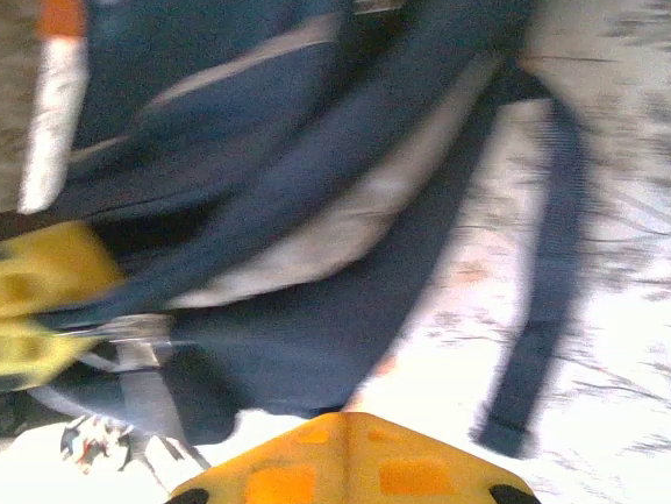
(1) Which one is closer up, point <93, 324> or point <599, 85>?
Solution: Point <93, 324>.
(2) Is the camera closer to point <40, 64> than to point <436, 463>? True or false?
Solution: False.
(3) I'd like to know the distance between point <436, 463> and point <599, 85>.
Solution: 18.4 cm.
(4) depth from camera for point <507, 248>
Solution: 21.1 cm.
